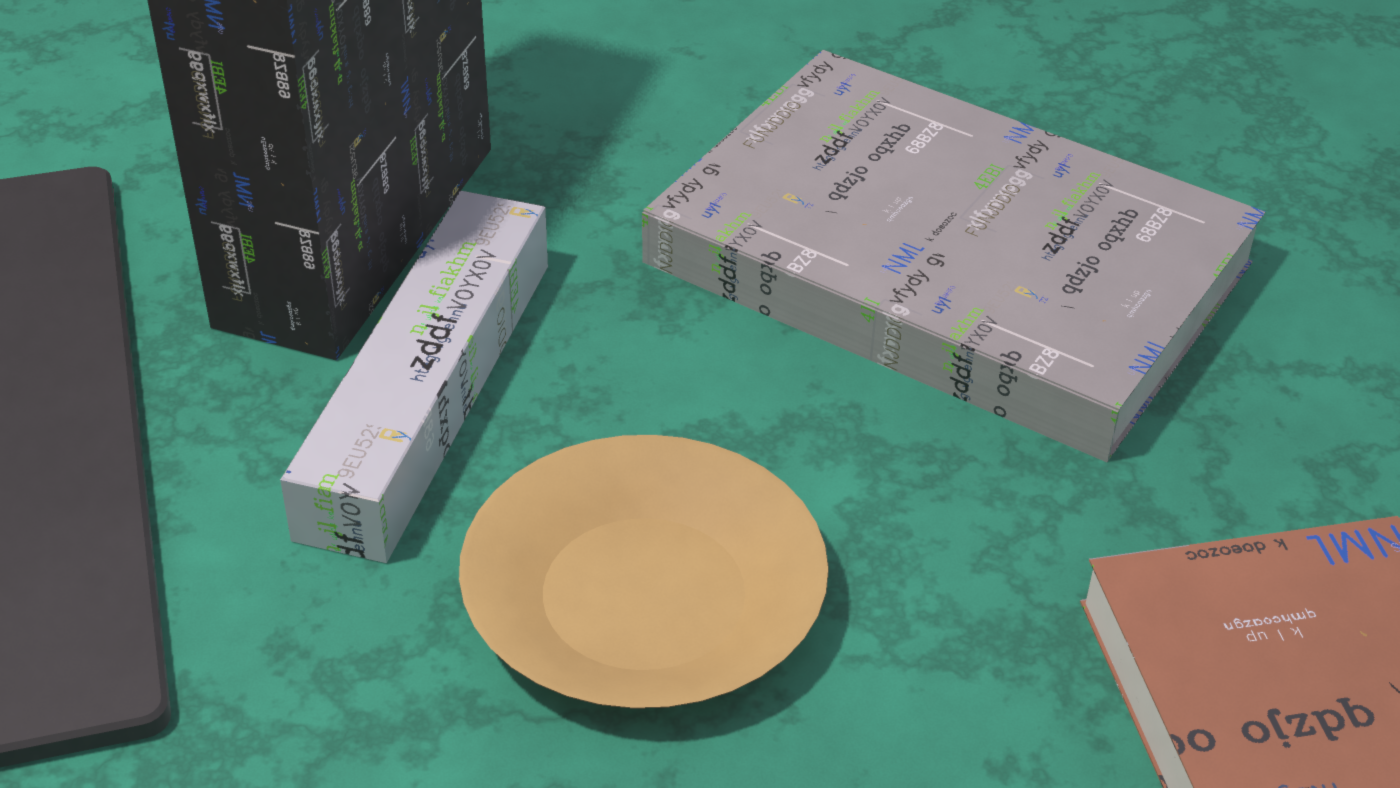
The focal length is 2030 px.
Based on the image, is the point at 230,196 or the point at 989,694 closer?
the point at 989,694

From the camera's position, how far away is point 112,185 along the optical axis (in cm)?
97.4

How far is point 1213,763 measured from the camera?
711mm

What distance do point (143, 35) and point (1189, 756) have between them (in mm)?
677

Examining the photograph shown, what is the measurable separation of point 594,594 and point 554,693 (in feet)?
0.158

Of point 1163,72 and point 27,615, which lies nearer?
point 27,615

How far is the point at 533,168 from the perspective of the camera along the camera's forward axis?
1.002m

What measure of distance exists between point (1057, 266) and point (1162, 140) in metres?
0.162

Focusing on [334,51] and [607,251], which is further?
[607,251]

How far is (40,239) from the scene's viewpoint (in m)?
0.935

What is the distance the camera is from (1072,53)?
3.563 feet

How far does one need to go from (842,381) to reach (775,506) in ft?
0.331

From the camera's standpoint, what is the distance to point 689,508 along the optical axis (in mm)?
822

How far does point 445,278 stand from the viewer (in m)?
0.881

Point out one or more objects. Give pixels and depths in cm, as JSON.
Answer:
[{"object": "book", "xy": [957, 248], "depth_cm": 91.3}, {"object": "plate", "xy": [643, 571], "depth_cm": 80.1}]

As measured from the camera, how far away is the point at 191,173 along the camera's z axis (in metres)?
0.848

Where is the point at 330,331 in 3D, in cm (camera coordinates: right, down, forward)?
(-16.1, -2.7, 88.3)

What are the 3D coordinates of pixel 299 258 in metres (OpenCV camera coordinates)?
(-0.169, -0.057, 0.860)
